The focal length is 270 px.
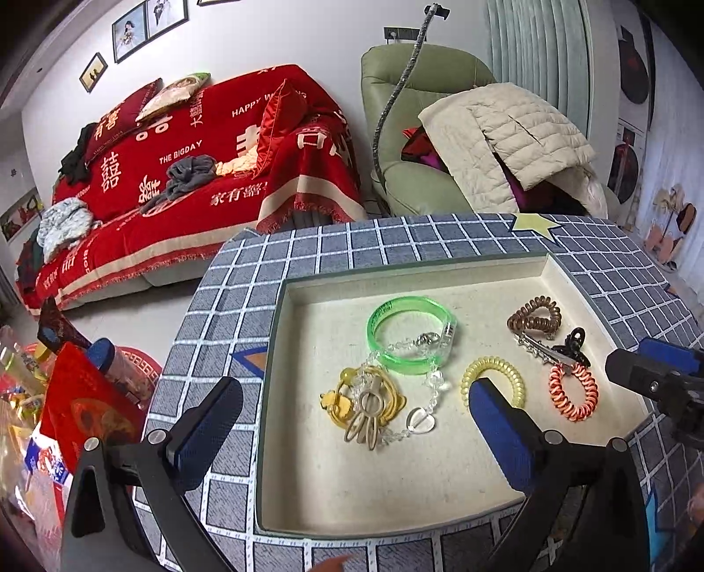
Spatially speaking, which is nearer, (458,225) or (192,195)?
(458,225)

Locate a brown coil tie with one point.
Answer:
(535, 315)

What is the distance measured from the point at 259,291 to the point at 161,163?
1539 millimetres

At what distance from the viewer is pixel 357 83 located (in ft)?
3.87

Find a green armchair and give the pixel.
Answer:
(389, 110)

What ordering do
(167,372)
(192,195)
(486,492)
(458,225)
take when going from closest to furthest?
(486,492) < (167,372) < (458,225) < (192,195)

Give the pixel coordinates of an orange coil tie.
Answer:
(572, 392)

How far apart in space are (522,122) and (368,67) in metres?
0.76

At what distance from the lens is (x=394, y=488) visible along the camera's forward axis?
0.462 ft

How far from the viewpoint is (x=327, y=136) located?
71.2cm

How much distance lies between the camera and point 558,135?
0.44 m

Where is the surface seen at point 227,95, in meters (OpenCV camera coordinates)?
(-0.686, -1.107, 1.029)

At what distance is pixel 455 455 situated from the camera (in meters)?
0.15

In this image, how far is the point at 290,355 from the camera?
0.22 metres

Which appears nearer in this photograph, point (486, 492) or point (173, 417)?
point (486, 492)

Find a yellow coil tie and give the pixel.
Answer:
(493, 374)

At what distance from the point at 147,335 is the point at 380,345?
1.29 meters

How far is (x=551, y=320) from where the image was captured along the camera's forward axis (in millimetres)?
202

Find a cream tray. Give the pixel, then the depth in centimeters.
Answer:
(396, 493), 13.8 centimeters

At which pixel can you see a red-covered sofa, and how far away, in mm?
[198,167], 1025 mm

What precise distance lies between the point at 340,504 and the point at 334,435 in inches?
1.98

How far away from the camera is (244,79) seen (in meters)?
1.00

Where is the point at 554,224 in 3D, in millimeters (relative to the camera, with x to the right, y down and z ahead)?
(336, -130, 355)
